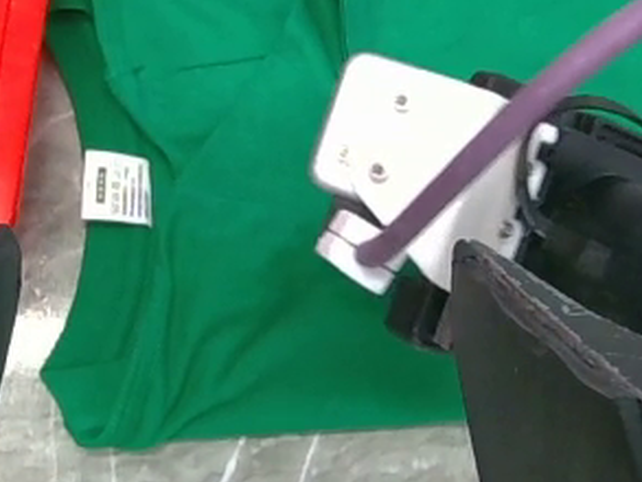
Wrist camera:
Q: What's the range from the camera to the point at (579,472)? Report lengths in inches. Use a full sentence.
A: As far as I can tell, the point at (579,472) is 3.7 inches from the camera.
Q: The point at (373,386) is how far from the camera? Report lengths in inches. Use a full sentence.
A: Along the camera's viewing axis, the point at (373,386) is 15.0 inches out.
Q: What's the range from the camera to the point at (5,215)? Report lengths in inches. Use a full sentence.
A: Looking through the camera, the point at (5,215) is about 11.2 inches away.
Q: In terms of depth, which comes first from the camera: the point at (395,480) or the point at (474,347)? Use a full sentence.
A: In this photo, of the point at (395,480) and the point at (474,347), the one closer to the camera is the point at (474,347).
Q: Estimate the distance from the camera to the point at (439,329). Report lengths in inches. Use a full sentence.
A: In camera coordinates, the point at (439,329) has a depth of 11.2 inches.
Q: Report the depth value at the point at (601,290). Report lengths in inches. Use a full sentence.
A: The depth at the point at (601,290) is 10.4 inches.
